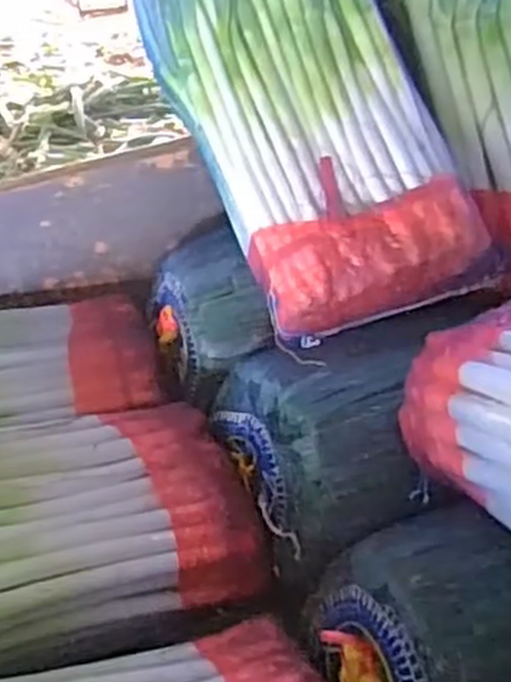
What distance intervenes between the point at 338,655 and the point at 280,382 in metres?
0.272

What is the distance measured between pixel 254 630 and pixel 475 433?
12.08 inches

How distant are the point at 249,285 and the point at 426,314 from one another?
219 millimetres

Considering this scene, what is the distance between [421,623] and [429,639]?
0.050 feet

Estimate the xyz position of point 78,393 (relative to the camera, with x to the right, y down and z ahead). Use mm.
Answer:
(-225, 65, 1018)

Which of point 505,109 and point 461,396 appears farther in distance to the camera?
point 505,109

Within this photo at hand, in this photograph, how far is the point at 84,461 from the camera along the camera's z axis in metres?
0.894

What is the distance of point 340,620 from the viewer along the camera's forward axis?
778 millimetres

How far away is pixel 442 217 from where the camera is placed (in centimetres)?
89.5

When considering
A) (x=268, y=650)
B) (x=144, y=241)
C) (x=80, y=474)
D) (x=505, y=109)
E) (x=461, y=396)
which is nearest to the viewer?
(x=461, y=396)

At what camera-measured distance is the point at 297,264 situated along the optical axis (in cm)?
89.0

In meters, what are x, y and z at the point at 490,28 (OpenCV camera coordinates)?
(0.284, -0.386, 1.036)

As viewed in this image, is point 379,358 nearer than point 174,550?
No

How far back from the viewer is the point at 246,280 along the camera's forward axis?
3.469 feet

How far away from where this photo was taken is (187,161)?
1.166 m

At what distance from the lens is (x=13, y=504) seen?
32.33 inches

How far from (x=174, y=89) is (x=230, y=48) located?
86 millimetres

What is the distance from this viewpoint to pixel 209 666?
77.3cm

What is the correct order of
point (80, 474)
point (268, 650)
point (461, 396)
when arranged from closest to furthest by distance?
point (461, 396), point (268, 650), point (80, 474)

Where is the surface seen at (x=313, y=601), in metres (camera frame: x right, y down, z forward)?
(0.055, 0.263, 0.852)

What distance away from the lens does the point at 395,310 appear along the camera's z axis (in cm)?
96.2

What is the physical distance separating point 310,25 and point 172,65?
0.171 meters

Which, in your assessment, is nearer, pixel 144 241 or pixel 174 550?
pixel 174 550
